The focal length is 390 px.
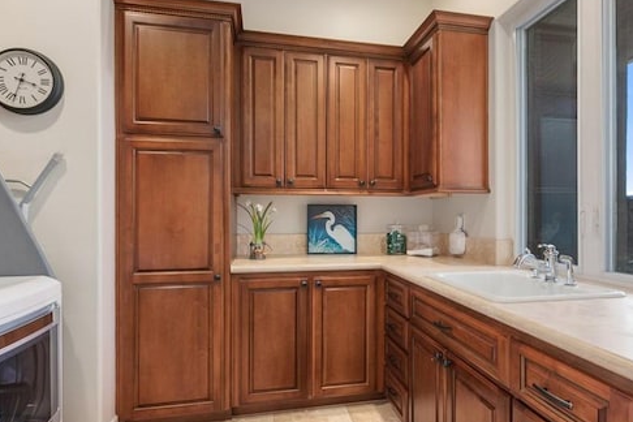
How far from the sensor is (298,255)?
2982mm

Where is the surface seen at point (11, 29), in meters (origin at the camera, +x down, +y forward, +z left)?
(-0.86, 2.00, 1.43)

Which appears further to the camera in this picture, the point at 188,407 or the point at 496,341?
the point at 188,407

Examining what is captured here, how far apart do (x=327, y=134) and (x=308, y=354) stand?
1490 millimetres

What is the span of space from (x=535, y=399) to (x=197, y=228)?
185cm

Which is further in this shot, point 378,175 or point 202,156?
point 378,175

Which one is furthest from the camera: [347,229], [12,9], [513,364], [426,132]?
[347,229]

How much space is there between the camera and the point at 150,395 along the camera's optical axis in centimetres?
225

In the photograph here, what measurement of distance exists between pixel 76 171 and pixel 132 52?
0.75 meters

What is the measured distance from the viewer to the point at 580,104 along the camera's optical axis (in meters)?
1.81

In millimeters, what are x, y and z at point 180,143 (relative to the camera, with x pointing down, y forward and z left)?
(-375, 2286, 755)

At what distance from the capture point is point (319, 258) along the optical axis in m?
2.79

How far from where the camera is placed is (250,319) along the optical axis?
2384 millimetres

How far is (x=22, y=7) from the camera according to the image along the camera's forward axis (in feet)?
6.60

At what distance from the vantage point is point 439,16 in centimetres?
233

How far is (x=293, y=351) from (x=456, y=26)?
2231 mm

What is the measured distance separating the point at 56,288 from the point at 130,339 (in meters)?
0.60

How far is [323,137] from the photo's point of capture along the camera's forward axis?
2799 mm

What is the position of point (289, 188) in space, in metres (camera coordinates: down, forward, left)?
(-0.16, 2.76, 0.18)

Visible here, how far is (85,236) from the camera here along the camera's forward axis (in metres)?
2.01

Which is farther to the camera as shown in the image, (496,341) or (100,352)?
(100,352)

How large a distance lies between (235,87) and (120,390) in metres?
1.92

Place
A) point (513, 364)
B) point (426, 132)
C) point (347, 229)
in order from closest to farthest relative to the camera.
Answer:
point (513, 364), point (426, 132), point (347, 229)
